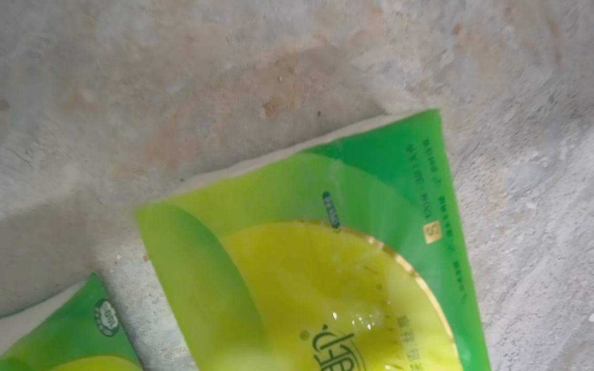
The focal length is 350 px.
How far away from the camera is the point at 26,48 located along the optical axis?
5.95 inches

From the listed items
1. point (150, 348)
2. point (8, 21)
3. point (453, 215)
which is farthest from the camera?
point (150, 348)

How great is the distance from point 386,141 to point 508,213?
10.7cm

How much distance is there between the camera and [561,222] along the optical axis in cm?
17.0

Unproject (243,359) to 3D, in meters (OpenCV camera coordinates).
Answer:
(-0.016, 0.049, 0.106)

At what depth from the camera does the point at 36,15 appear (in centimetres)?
14.9

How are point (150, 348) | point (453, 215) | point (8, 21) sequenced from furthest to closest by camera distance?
point (150, 348)
point (8, 21)
point (453, 215)

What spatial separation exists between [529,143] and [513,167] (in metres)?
0.013

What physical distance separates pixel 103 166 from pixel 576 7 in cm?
22.1

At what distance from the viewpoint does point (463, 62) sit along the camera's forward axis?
157mm

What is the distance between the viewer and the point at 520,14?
0.510ft

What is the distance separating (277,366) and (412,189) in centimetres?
6.5

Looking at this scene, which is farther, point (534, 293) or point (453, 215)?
point (534, 293)

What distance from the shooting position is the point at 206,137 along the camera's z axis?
0.519 feet

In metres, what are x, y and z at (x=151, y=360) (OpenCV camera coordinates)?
(-0.068, 0.078, 0.170)

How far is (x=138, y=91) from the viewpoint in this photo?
0.507 feet

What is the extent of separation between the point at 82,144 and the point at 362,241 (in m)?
0.123

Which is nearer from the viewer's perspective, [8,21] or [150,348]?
[8,21]

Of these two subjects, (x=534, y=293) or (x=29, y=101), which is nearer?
(x=29, y=101)

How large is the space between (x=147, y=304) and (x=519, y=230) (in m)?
0.184

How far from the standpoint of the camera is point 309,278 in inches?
4.11

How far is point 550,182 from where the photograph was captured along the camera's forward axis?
0.548ft

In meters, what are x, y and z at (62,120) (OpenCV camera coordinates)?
(-0.094, -0.024, 0.155)
